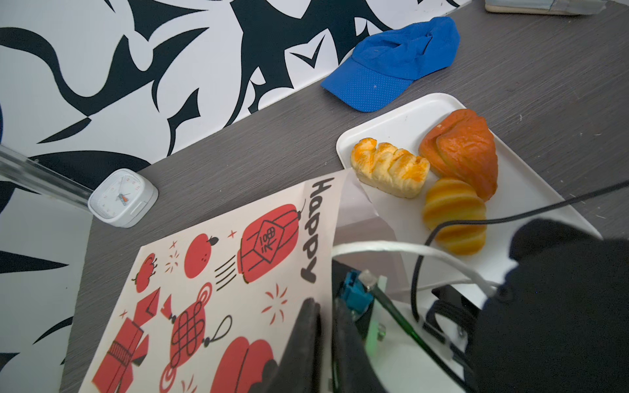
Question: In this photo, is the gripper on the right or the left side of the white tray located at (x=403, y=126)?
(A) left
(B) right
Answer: (A)

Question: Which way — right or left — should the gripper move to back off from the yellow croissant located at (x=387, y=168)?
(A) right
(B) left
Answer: (B)

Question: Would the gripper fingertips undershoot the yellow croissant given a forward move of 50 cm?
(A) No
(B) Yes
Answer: (A)

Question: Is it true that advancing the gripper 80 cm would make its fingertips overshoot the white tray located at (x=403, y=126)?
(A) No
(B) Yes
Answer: (B)

